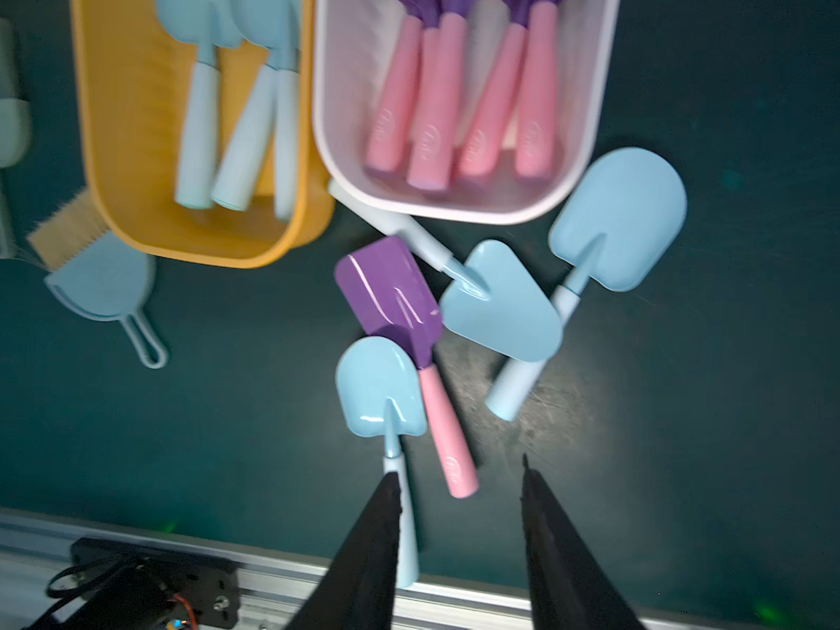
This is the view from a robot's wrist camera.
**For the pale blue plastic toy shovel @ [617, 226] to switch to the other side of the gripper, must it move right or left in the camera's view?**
left

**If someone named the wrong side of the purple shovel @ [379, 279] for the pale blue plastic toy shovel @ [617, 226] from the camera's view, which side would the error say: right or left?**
left

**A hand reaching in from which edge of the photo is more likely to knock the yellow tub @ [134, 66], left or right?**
left

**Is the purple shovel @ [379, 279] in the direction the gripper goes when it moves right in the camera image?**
no

